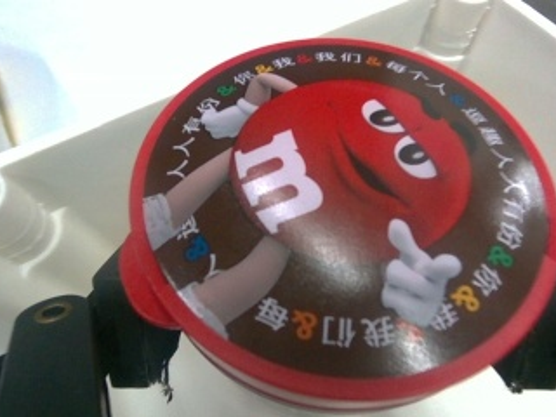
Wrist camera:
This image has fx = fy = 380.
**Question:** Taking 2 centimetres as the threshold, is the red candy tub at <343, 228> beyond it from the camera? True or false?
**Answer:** true

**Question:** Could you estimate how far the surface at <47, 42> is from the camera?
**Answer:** 24.2 centimetres

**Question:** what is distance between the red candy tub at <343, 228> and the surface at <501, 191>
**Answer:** 2.2 centimetres

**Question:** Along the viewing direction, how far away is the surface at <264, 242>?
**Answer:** 4.5 centimetres

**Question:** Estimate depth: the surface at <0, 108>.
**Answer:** 21.6 centimetres

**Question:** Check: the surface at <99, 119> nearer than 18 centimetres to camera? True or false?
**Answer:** true

